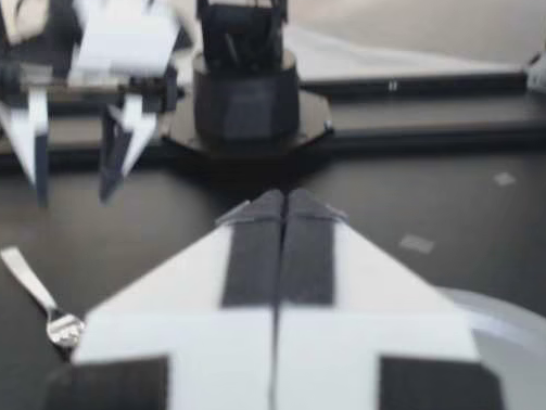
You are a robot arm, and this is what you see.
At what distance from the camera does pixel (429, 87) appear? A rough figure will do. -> 940 millimetres.
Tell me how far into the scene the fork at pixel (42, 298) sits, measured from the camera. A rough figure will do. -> 571 millimetres.
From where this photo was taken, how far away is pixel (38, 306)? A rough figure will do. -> 563 millimetres.
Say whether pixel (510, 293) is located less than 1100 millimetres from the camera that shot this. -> Yes.
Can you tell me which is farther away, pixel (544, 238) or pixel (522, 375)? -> Pixel (544, 238).
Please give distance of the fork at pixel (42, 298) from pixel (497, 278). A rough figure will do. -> 377 millimetres.
